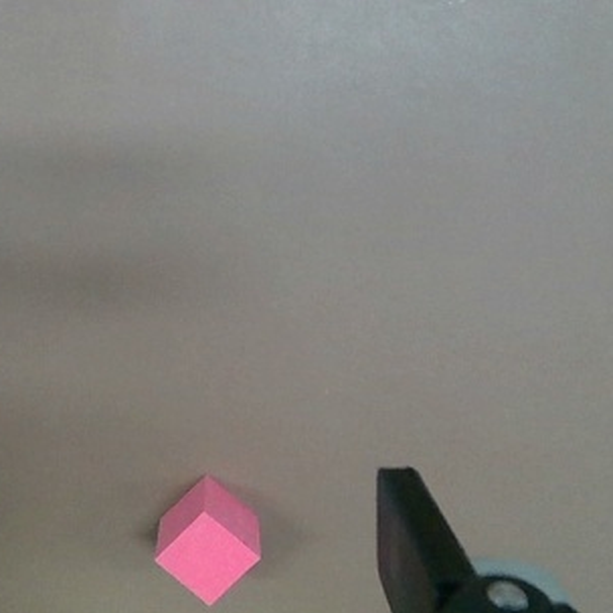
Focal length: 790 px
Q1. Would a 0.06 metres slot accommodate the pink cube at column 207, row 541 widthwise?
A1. no

